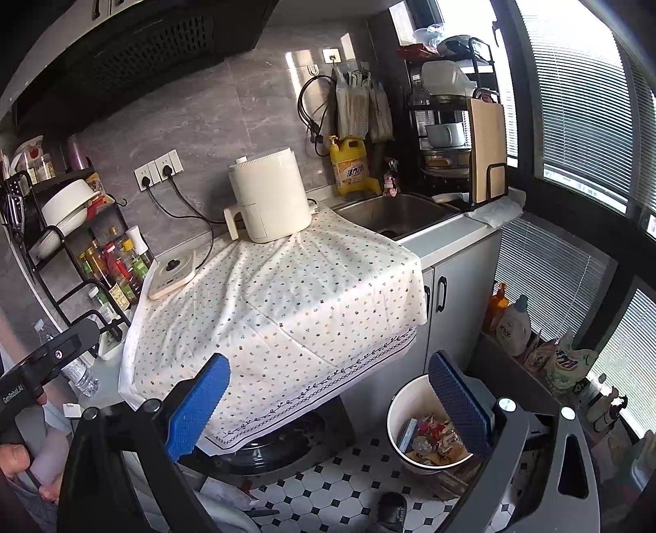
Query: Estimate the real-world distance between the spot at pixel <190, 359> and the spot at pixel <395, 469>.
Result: 1012 millimetres
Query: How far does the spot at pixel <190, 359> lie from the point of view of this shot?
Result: 421 millimetres
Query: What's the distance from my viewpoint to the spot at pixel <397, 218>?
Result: 906 millimetres
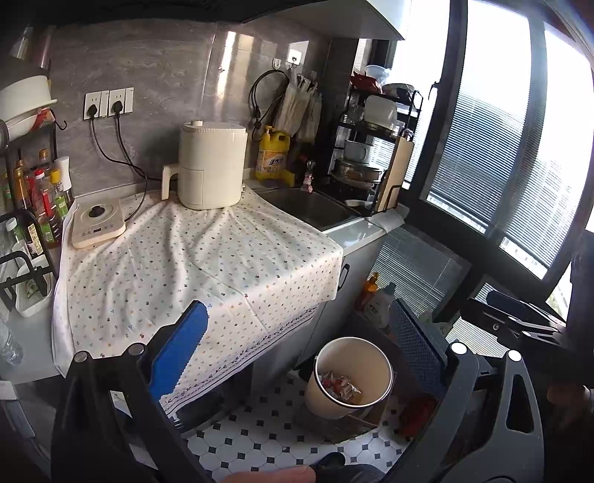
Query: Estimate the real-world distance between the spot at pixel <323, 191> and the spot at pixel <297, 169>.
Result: 175 millimetres
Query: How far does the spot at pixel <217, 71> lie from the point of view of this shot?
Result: 639 millimetres
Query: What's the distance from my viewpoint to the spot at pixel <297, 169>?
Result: 1059 millimetres
